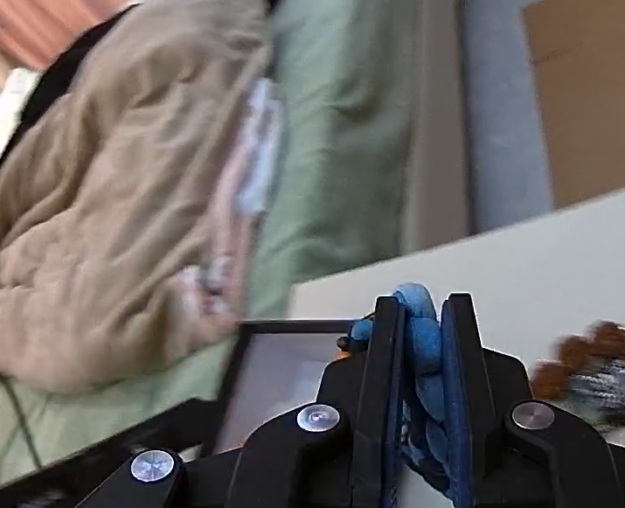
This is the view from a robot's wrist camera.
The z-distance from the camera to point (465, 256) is 31.7 centimeters.
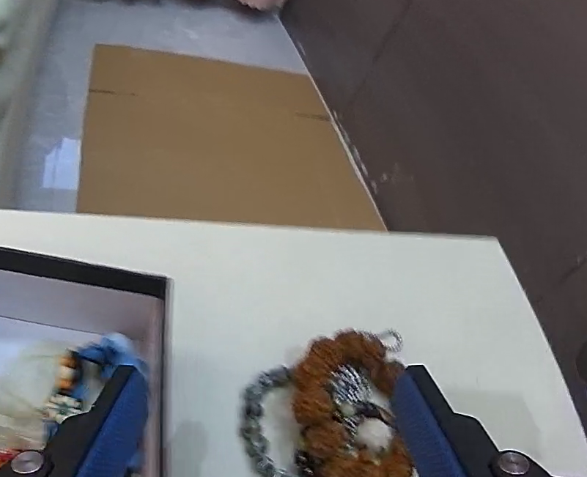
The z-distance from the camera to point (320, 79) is 134.3 centimeters.
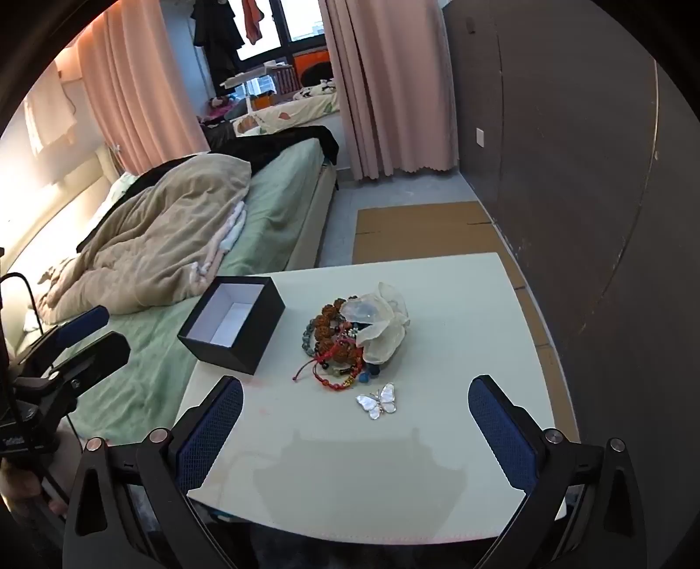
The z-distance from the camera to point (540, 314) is 75.0 centimeters.
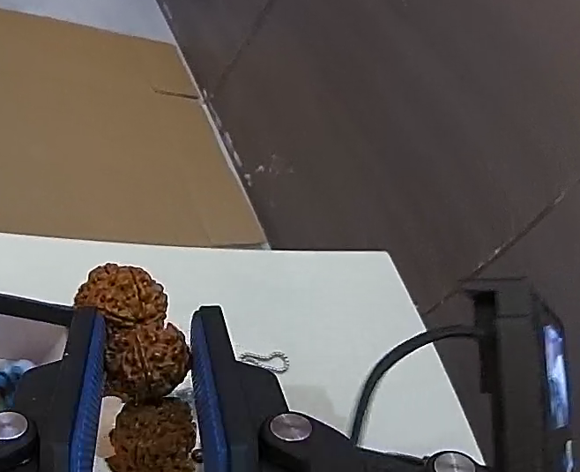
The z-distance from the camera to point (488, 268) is 76.2 centimeters.
